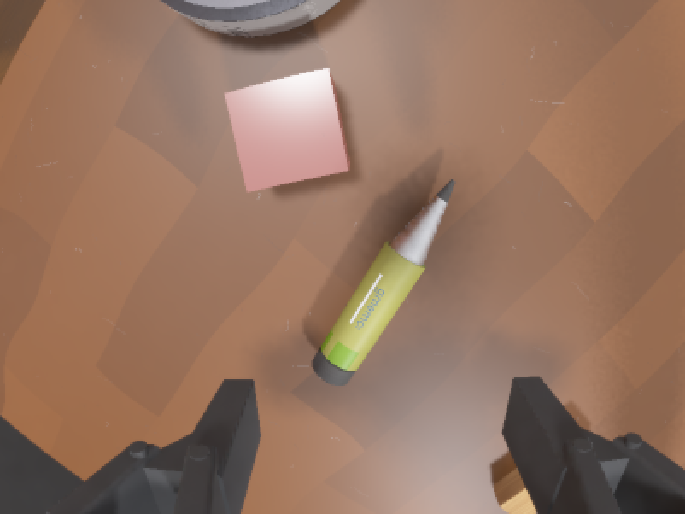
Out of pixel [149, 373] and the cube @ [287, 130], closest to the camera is the cube @ [287, 130].
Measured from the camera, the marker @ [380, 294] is 0.173m away.
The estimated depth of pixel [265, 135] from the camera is 0.142m.
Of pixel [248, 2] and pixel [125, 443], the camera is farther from pixel [125, 443].
